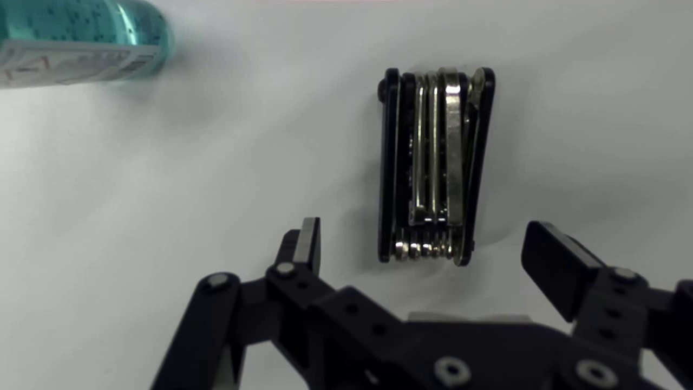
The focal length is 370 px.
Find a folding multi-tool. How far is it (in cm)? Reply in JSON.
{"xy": [433, 162], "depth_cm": 15.1}
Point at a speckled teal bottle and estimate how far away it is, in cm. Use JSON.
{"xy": [80, 24], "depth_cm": 11.7}
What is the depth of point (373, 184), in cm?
18.7
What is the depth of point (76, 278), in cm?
21.5
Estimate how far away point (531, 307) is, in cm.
20.6
